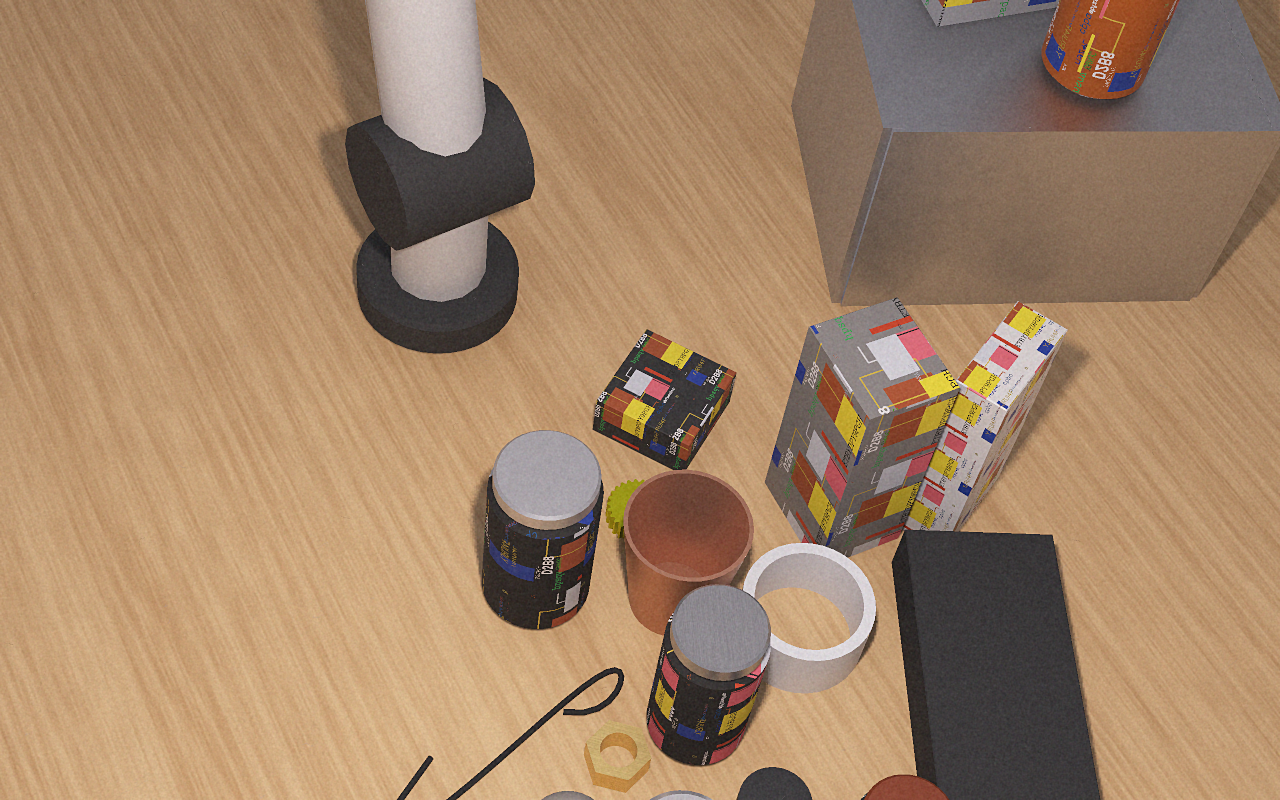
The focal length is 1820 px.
the jar at (541, 528) z distance from camera - 1.16 m
d(the point at (889, 790), the point at (401, 229)) - 0.51 m
the box at (664, 401) distance to camera - 1.35 m
